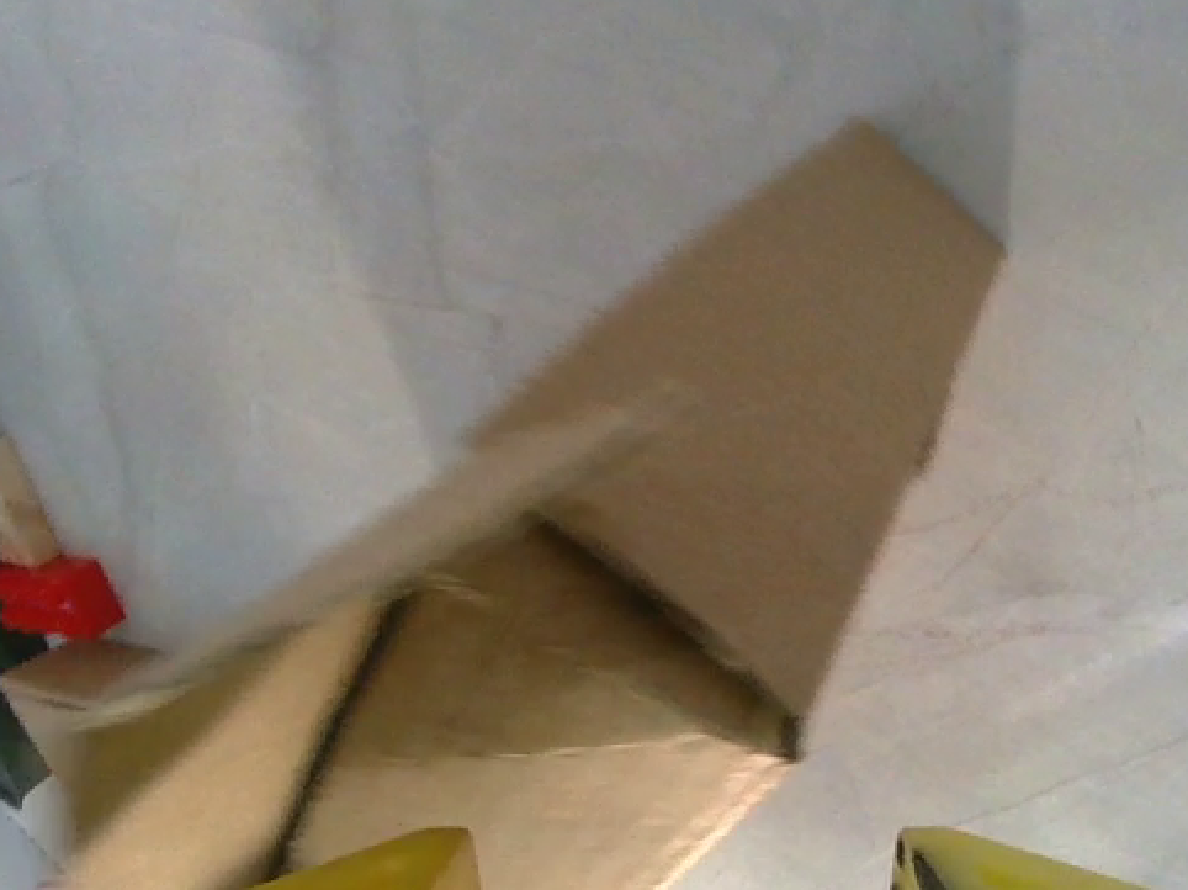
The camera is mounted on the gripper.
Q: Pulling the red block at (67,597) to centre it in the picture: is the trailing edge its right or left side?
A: left
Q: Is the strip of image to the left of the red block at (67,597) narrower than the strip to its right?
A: yes
